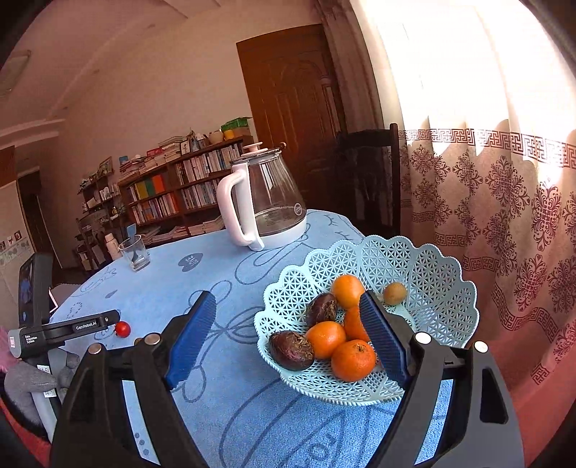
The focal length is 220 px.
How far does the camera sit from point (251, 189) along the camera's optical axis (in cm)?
40.8

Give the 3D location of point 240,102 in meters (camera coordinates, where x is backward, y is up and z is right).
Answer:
(-1.729, 1.220, -0.414)

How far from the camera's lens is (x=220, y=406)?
157 millimetres

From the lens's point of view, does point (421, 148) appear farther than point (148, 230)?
No

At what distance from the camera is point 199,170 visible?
6.171ft

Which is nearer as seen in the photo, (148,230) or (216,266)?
(216,266)

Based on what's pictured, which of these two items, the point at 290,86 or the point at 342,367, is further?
the point at 290,86

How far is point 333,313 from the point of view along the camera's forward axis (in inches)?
8.46

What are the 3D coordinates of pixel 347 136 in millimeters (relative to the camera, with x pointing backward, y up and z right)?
(-1154, 570, 357)

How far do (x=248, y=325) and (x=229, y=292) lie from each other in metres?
0.083

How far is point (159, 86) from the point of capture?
5.478 ft

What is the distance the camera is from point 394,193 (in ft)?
3.320

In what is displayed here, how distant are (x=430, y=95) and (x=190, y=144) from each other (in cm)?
188.9

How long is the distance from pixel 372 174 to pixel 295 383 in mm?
1183

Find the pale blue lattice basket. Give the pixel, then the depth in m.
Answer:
[432,274], 0.209 m

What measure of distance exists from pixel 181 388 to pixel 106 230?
2.369 meters

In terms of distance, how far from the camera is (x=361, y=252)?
0.278 metres

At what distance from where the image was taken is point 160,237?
2155mm
